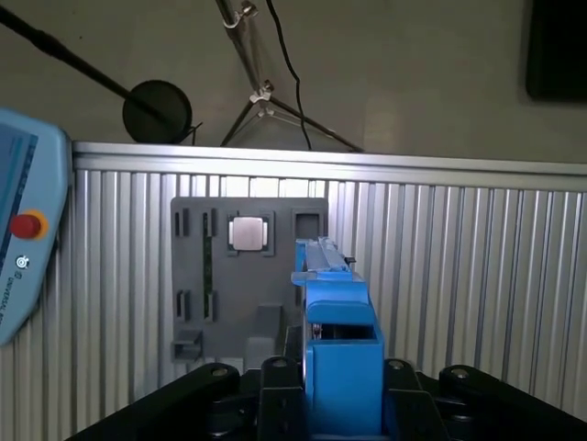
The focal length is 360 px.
the ribbed desk located at (459, 277) distance from viewpoint: 48 centimeters.
the spot at (551, 99) depth from viewpoint: 129 centimeters.
distant one of the spot at (152, 137), the spot at (260, 277): The spot at (152, 137).
